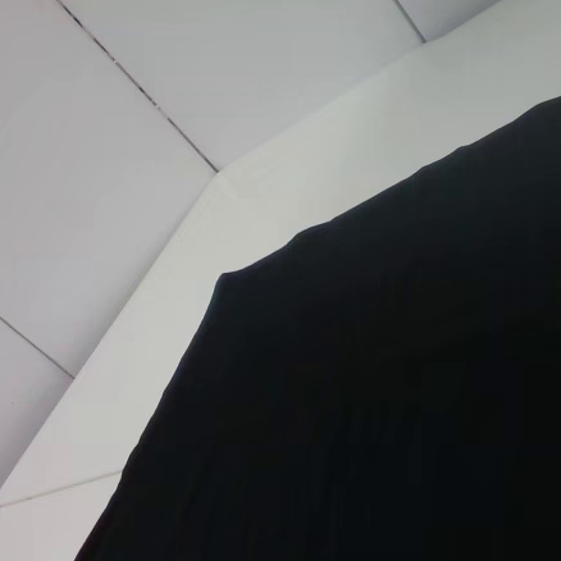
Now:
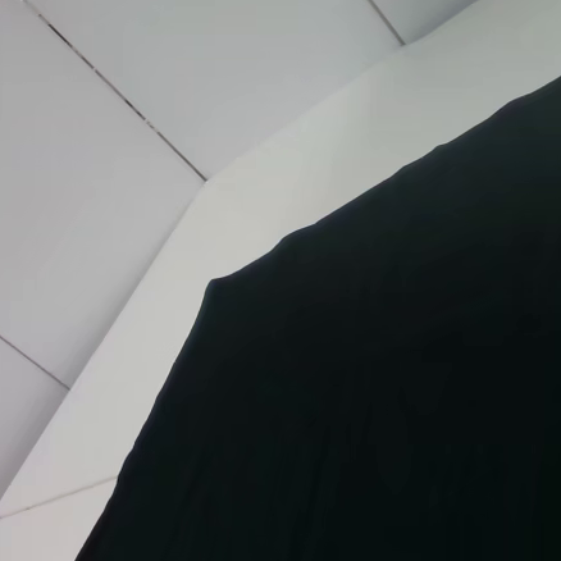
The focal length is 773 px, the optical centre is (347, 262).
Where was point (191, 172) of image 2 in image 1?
[202, 162]
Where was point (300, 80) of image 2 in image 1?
[316, 73]
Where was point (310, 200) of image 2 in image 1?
[325, 197]
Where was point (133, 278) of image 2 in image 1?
[141, 268]
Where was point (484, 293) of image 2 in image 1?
[508, 304]
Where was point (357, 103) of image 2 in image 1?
[375, 99]
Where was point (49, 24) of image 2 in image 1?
[64, 7]
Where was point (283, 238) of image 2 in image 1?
[297, 235]
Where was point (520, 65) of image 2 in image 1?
[546, 69]
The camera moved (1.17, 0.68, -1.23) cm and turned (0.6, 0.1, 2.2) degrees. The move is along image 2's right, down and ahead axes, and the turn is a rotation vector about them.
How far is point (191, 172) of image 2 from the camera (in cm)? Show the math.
In image 1: (202, 162)
Lens distortion: small
With the camera's turn undone = (202, 162) rotated by (-0.6, -0.1, -2.2) degrees = (197, 176)
Disparity in x = 197 - 191 = 6 px, too small to triangulate
Depth by eye ~ 116.8 cm
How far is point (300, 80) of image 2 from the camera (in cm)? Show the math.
In image 1: (316, 73)
Lens distortion: small
With the camera's turn undone = (316, 73) rotated by (-0.6, -0.1, -2.2) degrees = (308, 83)
Disparity in x = 308 - 300 = 8 px, too small to triangulate
Depth by eye ~ 103.3 cm
